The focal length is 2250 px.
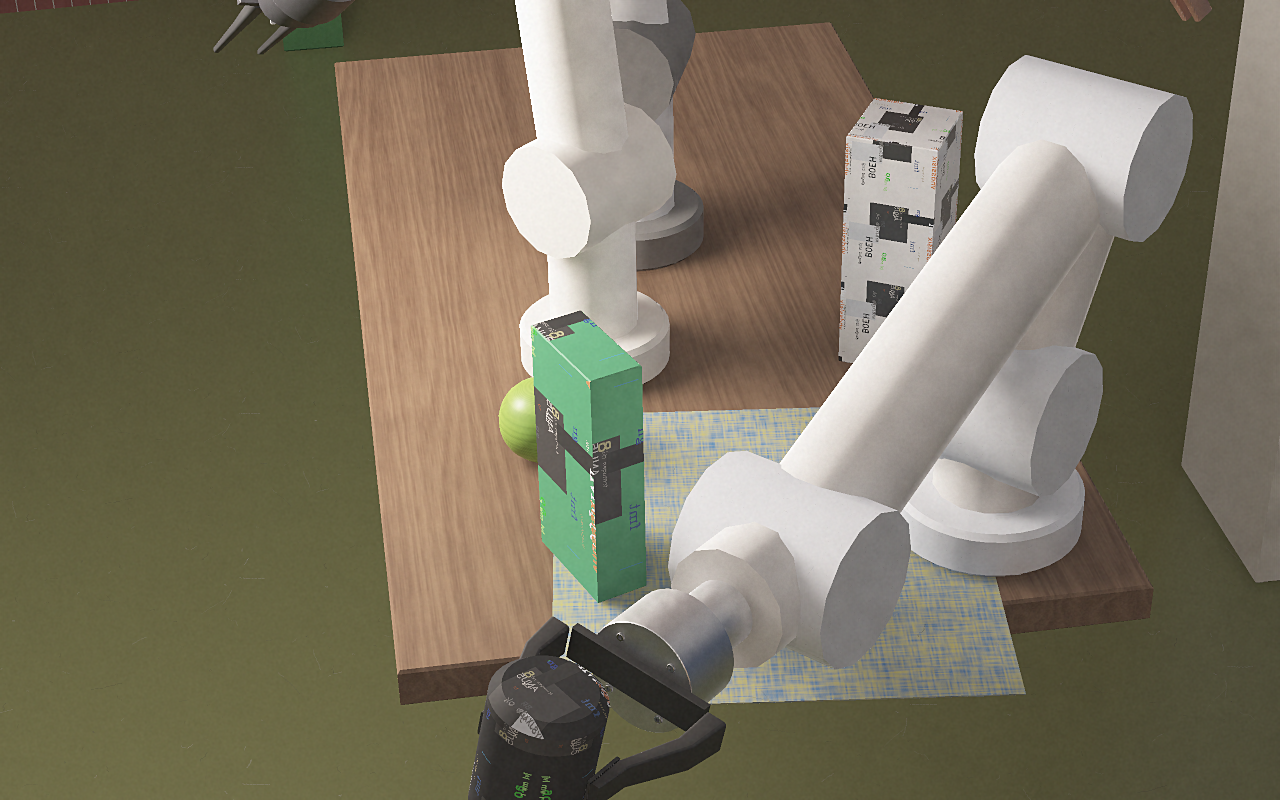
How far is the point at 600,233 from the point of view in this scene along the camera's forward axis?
1.626 m

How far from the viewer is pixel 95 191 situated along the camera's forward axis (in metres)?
3.842

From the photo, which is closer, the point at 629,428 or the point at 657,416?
the point at 629,428

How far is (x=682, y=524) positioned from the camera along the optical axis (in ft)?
4.348

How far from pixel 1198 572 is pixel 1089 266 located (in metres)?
1.527

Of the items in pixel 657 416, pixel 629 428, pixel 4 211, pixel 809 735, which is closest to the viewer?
pixel 629 428

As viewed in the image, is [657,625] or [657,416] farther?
[657,416]

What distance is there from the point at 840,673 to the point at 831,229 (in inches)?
23.04

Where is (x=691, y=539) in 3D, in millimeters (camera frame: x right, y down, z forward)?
(30, 82, 1321)

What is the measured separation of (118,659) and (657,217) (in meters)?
1.233

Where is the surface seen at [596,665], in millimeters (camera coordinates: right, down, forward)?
(-24, 146, 1235)

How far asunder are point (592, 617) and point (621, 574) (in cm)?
3.5

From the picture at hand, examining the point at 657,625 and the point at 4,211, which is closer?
the point at 657,625

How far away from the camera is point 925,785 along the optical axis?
2.570 metres

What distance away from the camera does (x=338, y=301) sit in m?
3.515

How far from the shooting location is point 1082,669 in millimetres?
2737

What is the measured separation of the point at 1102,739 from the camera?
8.629ft

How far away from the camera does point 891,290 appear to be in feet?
5.519

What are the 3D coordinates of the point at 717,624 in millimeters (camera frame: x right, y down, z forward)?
(42, 123, 1233)

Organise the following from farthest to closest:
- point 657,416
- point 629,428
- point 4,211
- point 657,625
point 4,211 > point 657,416 > point 629,428 > point 657,625

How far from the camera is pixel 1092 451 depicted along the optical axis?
10.266ft

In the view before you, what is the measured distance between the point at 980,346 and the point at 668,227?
51.4 centimetres

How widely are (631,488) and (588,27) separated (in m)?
0.343
